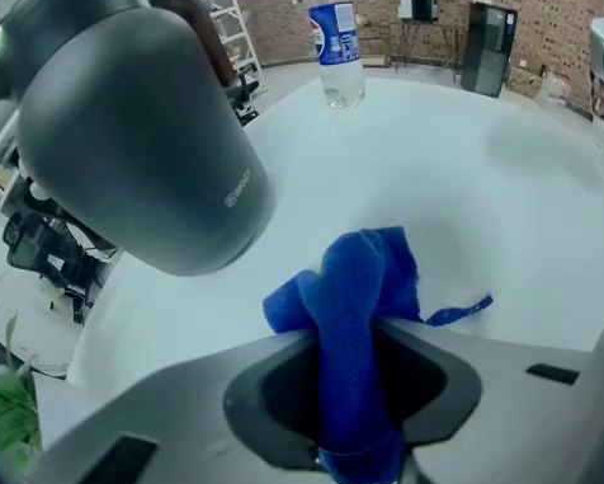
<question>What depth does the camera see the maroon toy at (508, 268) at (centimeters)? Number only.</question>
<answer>No maroon toy in this image.</answer>
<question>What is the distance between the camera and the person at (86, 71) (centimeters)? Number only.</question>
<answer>No person visible.</answer>
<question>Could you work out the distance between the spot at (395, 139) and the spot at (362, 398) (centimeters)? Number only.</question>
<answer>22.8</answer>
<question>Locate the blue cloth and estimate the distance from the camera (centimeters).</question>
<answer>(366, 276), 9.8 cm</answer>
